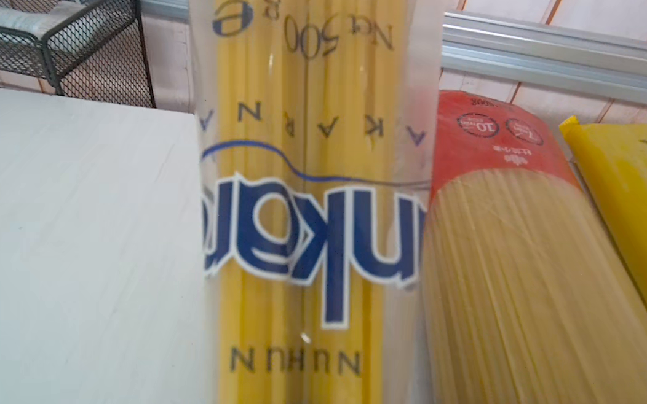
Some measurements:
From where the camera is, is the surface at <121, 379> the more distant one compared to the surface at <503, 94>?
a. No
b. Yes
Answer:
a.
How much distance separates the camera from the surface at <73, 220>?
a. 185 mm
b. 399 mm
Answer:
a.
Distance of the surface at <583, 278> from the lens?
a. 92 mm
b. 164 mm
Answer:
b.
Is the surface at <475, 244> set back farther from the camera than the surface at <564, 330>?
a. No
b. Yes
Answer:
b.
